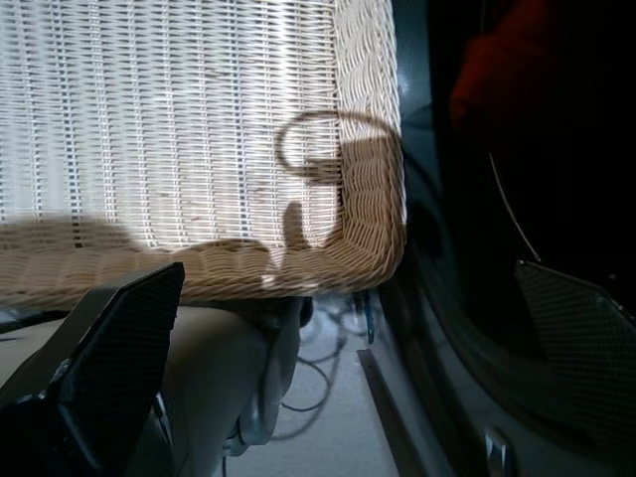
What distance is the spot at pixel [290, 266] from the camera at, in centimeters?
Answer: 29.0
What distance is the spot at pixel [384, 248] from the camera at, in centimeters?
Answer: 27.4
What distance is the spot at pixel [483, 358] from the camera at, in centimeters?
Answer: 23.0
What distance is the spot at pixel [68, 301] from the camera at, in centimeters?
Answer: 25.3
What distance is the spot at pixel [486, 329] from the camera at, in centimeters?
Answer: 24.0
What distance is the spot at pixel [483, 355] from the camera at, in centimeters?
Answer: 23.1
